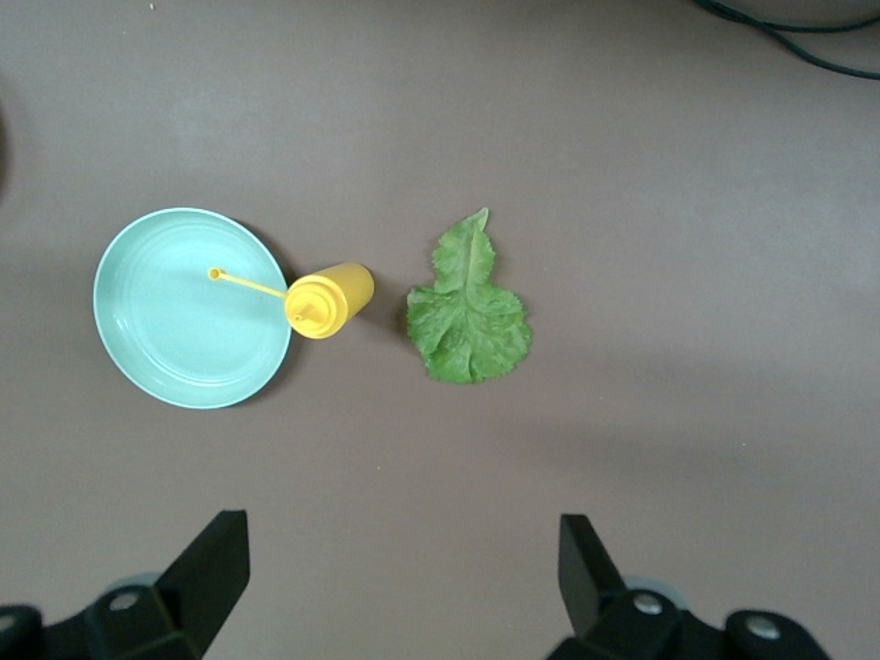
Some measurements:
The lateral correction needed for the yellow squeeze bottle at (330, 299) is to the left.
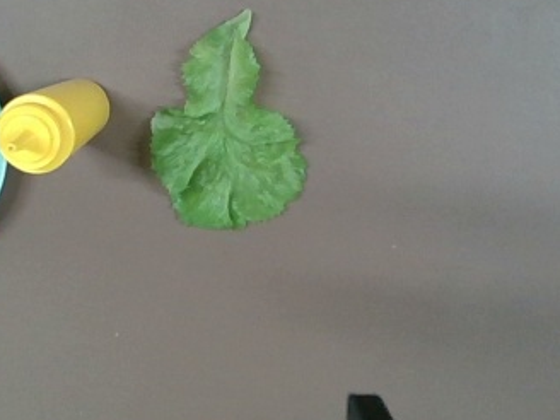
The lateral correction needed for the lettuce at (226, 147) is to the right.
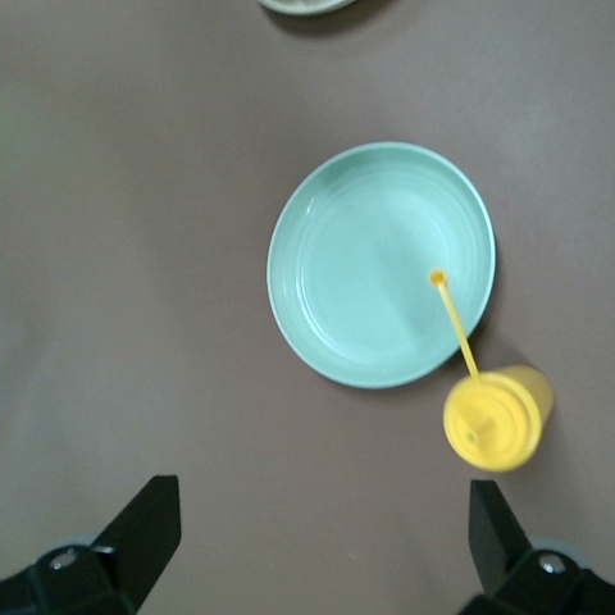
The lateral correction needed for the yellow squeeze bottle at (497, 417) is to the right.
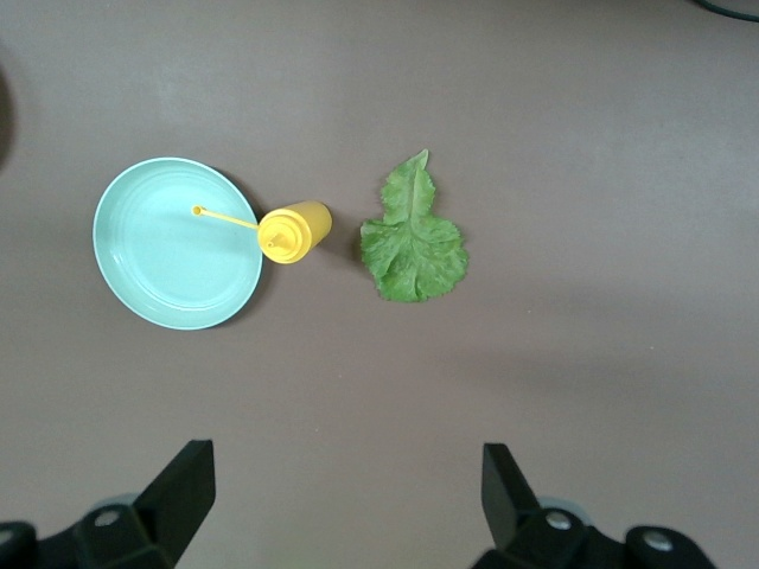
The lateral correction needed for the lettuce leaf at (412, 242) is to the right.
